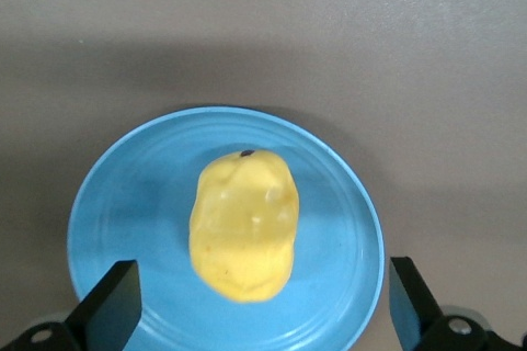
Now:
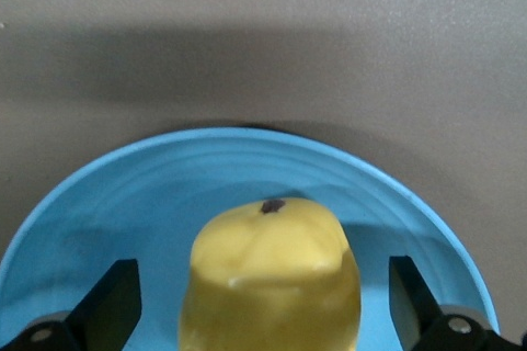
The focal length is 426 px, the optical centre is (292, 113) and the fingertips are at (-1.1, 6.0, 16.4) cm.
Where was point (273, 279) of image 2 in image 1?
[245, 190]
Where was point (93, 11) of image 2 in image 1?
[139, 34]
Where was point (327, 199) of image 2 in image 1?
[282, 154]
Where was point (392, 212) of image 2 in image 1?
[321, 162]
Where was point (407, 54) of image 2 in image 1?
[332, 66]
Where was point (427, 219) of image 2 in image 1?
[341, 167]
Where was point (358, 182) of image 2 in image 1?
[301, 143]
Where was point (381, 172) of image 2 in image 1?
[314, 137]
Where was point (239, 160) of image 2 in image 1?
[228, 129]
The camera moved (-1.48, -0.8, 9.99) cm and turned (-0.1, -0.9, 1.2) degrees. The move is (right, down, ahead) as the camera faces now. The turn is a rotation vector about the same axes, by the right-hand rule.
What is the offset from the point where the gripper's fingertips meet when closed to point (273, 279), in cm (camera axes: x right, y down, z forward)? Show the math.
Match in image 1: (245, 190)
Lens distortion: small
Without the rotation = (245, 190) rotated by (0.1, 0.9, -1.2) degrees = (253, 190)
Disparity in y = 190 − 279 = -89 px
Pixels from centre = 190 − 113 = 77 px
Depth = (focal length × move down − pixels from centre × move ahead) ÷ disparity = (426 × (-0.8) − 77 × 9.99) ÷ (-89) = (-340.8 − 769.23) ÷ (-89) = -1110.03 ÷ (-89) = 12.5 cm
Right of the camera = (x − centre x) × depth ÷ focal length = (273 − 292) × 12.5 ÷ 426 = -0.6 cm
Down from the camera = (y − centre y) × depth ÷ focal length = (279 − 113) × 12.5 ÷ 426 = 4.9 cm
Offset = (right, down, depth) − fingertips = (-0.6, 4.9, 12.5) − (-1.1, 6.0, 16.4) = (0.5, -1.1, -3.9) cm
Is that point where the fingertips would close? maybe
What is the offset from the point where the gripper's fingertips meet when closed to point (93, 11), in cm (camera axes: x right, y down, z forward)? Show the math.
Match in image 1: (139, 34)
Lens distortion: small
Without the rotation = (139, 34) rotated by (0.1, 0.9, -1.2) degrees = (145, 37)
Disparity in x = 145 − 93 = 52 px
Pixels from centre = 145 − 292 = -147 px
Depth = (focal length × move right − pixels from centre × move ahead) ÷ disparity = (426 × (-1.48) − (-147) × 9.99) ÷ 52 = (-630.48 − (-1468.53)) ÷ 52 = 838.05 ÷ 52 = 16.1 cm
Right of the camera = (x − centre x) × depth ÷ focal length = (93 − 292) × 16.1 ÷ 426 = -7.5 cm
Down from the camera = (y − centre y) × depth ÷ focal length = (11 − 113) × 16.1 ÷ 426 = -3.9 cm
Offset = (right, down, depth) − fingertips = (-7.5, -3.9, 16.1) − (-1.1, 6.0, 16.4) = (-6.4, -9.9, -0.3) cm
Is that point where the fingertips would close? no
